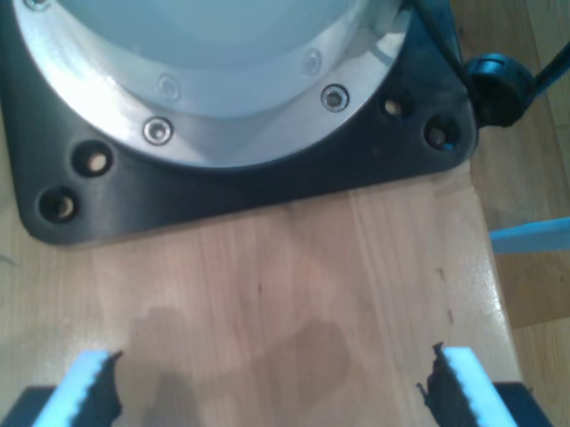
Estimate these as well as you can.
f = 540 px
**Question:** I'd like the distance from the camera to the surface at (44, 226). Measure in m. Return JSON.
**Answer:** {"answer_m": 0.17}

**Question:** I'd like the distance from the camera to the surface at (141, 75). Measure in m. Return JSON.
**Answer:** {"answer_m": 0.11}

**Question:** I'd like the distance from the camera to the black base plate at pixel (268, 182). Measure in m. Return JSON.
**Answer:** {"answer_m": 0.16}

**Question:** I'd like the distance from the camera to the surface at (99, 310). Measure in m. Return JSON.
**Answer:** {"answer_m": 0.17}

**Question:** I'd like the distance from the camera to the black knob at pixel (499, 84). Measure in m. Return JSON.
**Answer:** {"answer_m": 0.18}

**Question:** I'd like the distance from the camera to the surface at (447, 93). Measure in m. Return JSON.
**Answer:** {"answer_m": 0.18}

